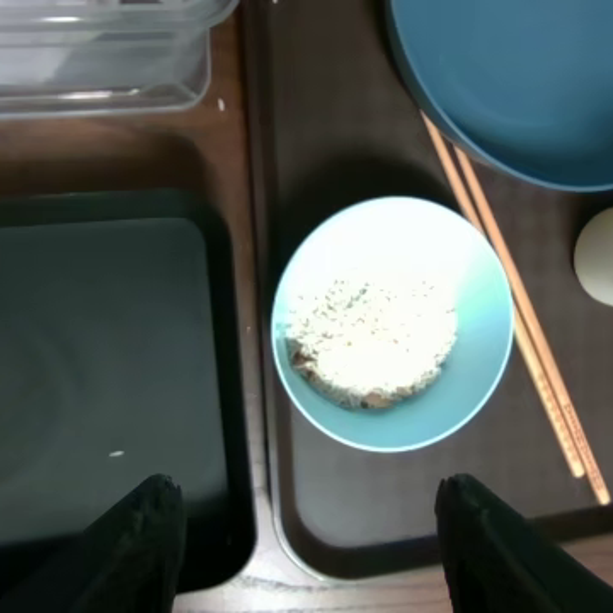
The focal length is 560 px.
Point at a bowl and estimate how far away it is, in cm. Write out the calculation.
Pixel: (397, 232)
Opposite edges: (391, 198), (391, 452)
Apparent size = 452 - 198 = 254 px
Real size ≈ 12.0 cm
Depth = focal length × real size / apparent size = 560 × 12.0 / 254 = 26.5 cm
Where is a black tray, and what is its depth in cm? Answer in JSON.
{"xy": [341, 143], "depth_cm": 29.4}
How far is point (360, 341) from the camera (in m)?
0.290
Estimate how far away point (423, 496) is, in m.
0.321
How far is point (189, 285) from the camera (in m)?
0.283
